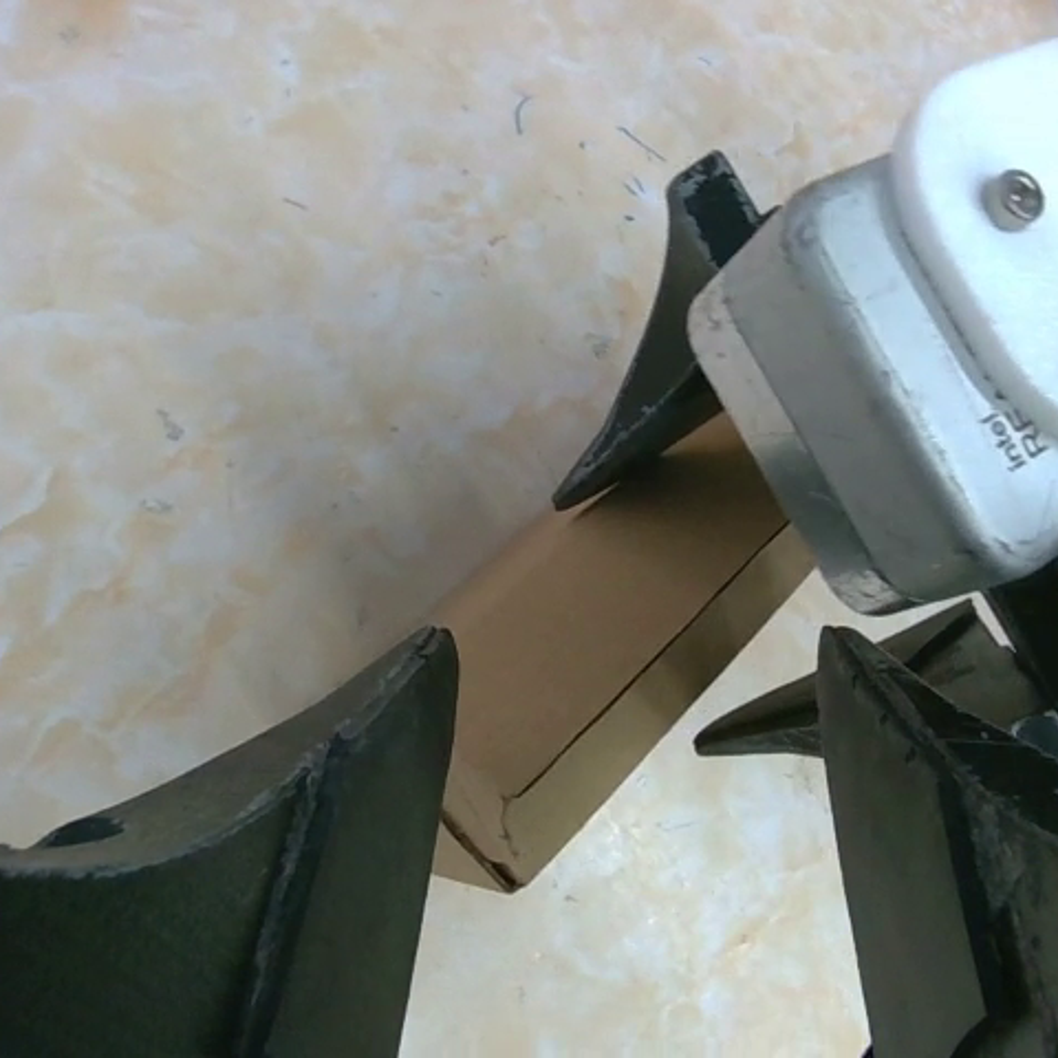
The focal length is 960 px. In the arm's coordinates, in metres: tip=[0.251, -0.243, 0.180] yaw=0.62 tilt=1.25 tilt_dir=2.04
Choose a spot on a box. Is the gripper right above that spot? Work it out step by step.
Box: pixel (602, 618)
Going straight down, the gripper lands at: (634, 652)
Gap right in the image ≈ 0.016 m (as if seen from straight overhead; perspective puts the point's pixel left of the landing spot)
Gap up in the image ≈ 0.018 m
Image right, in the arm's axes = (cos(yaw), sin(yaw)) = (cos(0.62), sin(0.62)) = (0.814, 0.581)
Image up, in the arm's axes = (-sin(yaw), cos(yaw)) = (-0.581, 0.814)
Move = gap right × image right + gap up × image up = 0.016 × (0.814, 0.581) + 0.018 × (-0.581, 0.814) = (0.003, 0.024) m
Target = tip + move = (0.251, -0.243) + (0.003, 0.024) = (0.254, -0.219) m
Distance to move = √(0.003² + 0.024²) = 0.024 m
Lined up (within 0.02 m)? 0.024 ≥ 0.02, so no
